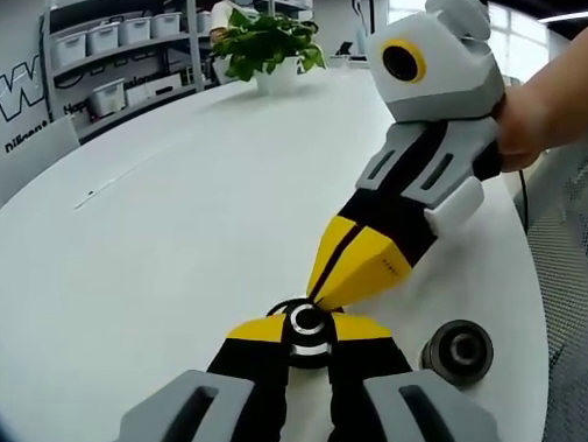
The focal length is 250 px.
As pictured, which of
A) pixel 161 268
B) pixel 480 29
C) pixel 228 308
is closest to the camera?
pixel 480 29

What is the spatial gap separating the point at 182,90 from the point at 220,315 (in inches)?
98.62

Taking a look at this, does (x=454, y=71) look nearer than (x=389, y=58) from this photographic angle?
Yes

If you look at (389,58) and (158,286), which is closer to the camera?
(389,58)

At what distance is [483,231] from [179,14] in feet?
8.455

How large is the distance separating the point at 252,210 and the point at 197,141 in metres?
0.273

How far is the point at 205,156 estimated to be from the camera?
1.190ft

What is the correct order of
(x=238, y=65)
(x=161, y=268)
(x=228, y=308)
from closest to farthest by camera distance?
(x=228, y=308), (x=161, y=268), (x=238, y=65)

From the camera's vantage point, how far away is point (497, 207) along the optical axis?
0.207 metres

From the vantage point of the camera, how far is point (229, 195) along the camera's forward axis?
0.871ft

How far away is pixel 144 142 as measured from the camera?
48.2 centimetres

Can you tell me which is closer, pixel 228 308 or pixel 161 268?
pixel 228 308

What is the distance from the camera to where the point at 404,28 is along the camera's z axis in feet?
0.287

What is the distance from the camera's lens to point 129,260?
19.5cm

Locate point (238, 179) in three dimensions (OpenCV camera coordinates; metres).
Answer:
(-0.069, -0.051, 0.295)

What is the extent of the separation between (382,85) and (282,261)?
143 millimetres

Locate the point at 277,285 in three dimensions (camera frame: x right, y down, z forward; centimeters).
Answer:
(-1.2, 4.5, 17.0)

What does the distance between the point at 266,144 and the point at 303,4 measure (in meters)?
4.328

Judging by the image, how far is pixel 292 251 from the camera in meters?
0.194

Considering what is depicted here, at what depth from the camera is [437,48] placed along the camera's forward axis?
83mm

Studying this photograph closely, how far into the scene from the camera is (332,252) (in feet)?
0.403

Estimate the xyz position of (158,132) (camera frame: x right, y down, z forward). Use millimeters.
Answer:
(-356, -219, 540)

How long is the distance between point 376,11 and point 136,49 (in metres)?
4.759
